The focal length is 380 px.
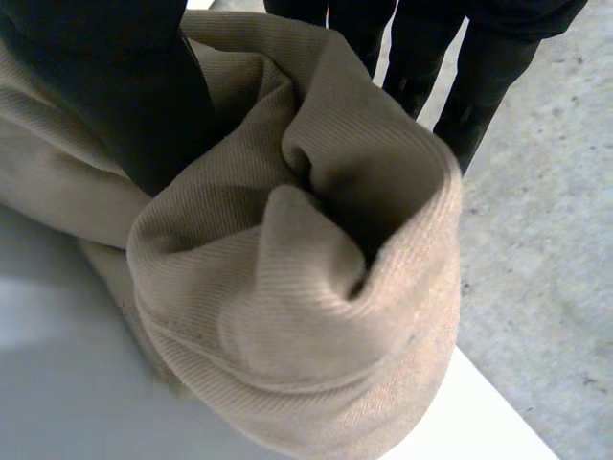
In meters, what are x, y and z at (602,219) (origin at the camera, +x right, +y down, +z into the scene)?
(0.423, -0.010, 0.528)

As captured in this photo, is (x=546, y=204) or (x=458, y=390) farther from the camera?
(x=546, y=204)

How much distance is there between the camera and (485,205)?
592 millimetres

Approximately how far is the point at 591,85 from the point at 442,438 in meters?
0.549

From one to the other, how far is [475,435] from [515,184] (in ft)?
1.271

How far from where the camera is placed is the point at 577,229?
540mm

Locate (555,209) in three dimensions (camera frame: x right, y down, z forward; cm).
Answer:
(37.2, -2.6, 55.3)

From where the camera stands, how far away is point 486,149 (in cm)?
59.7

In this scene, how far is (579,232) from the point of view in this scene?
1.766 feet

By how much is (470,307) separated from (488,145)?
25.8cm

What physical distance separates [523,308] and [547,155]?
0.231 metres

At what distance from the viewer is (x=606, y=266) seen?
1.716 ft

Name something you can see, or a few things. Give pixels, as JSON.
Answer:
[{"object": "tan cloth", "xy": [306, 269]}]

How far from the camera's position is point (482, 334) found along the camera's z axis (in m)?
0.581

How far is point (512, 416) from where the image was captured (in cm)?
51.7

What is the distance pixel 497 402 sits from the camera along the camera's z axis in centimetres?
51.2

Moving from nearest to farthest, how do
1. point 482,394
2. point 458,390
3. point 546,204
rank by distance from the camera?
point 458,390
point 482,394
point 546,204
